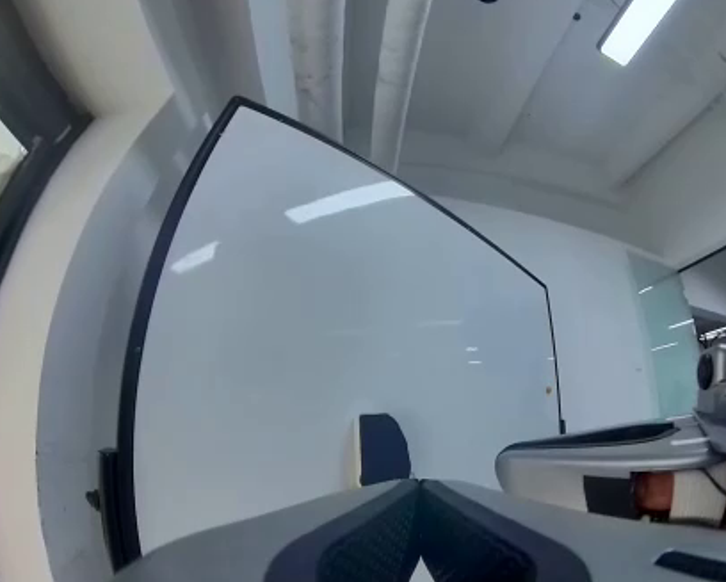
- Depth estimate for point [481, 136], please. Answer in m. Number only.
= 1.939
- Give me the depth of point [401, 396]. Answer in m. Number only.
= 0.441
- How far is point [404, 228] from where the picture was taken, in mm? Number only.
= 587
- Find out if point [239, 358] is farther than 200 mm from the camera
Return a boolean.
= true
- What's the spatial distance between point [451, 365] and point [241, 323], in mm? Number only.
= 408
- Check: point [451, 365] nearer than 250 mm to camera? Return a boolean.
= false
